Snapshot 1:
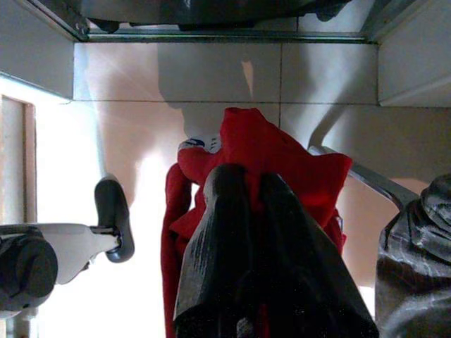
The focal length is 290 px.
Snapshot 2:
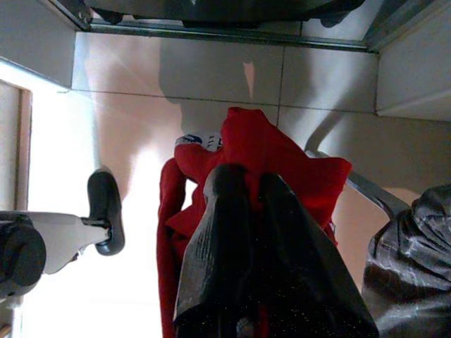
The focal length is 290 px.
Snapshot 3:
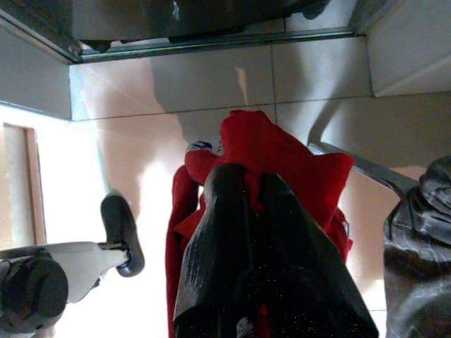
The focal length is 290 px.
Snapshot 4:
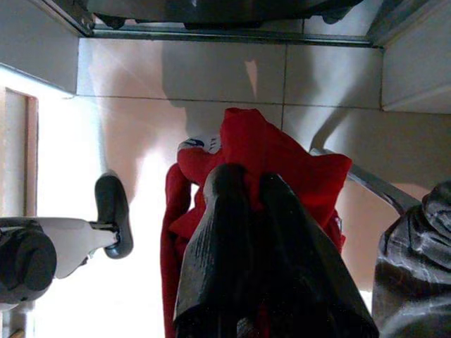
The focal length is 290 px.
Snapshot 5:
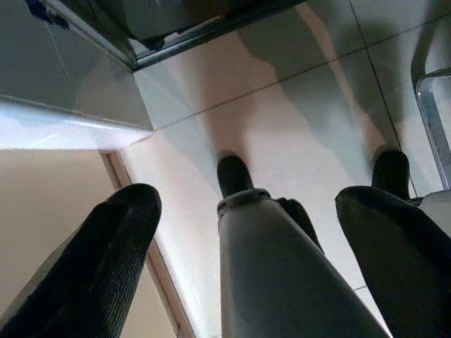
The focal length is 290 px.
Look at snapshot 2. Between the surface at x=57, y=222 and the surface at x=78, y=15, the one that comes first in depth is the surface at x=57, y=222.
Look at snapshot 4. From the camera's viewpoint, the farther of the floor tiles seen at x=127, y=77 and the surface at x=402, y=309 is the floor tiles seen at x=127, y=77.
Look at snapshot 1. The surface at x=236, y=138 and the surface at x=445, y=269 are 0.222 m apart.
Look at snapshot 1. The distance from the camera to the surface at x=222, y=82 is 0.626 m.
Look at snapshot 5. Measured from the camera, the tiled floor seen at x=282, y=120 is 0.594 m away.
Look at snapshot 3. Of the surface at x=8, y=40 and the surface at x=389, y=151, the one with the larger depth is the surface at x=389, y=151.
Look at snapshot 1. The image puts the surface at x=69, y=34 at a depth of 0.608 m.
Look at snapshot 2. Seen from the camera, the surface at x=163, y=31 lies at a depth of 0.633 m.
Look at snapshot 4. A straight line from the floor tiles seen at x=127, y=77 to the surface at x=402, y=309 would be 0.630 m long.
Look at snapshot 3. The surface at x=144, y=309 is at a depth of 0.663 m.
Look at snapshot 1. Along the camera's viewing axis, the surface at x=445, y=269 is 0.224 m out.
